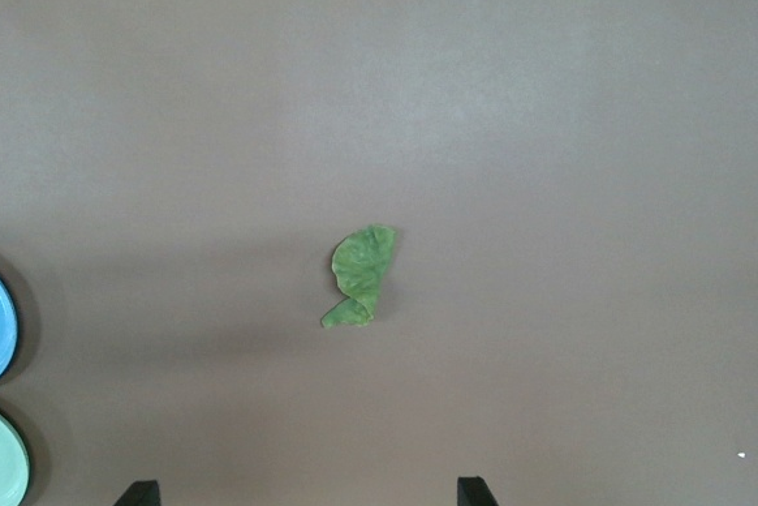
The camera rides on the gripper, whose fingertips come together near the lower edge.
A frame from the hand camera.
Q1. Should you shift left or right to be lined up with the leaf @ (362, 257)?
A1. Right, as far as I can tell.

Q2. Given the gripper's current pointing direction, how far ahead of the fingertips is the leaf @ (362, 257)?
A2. Close to 17.5 inches.

